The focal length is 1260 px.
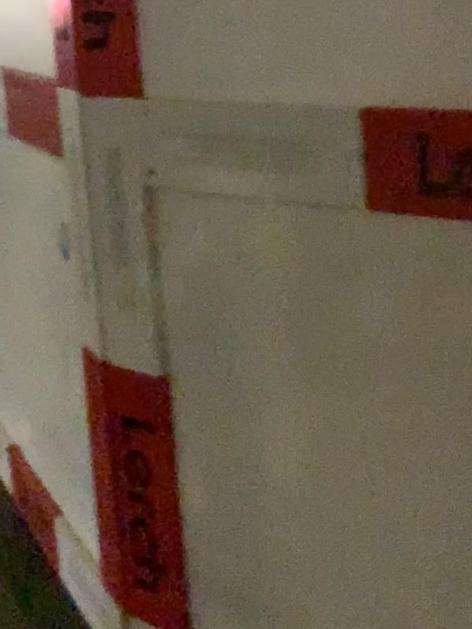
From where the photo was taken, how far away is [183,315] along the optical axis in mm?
2176

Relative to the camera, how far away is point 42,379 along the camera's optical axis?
9.41ft

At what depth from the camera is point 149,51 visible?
208 centimetres

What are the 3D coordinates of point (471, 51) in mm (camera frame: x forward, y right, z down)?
(1613, 308, -343)

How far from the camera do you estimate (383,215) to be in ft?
5.82

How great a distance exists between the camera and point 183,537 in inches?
91.4

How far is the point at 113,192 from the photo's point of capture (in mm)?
2220

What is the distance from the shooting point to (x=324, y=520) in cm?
205

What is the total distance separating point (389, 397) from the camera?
6.16 feet

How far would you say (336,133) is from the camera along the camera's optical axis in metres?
1.81
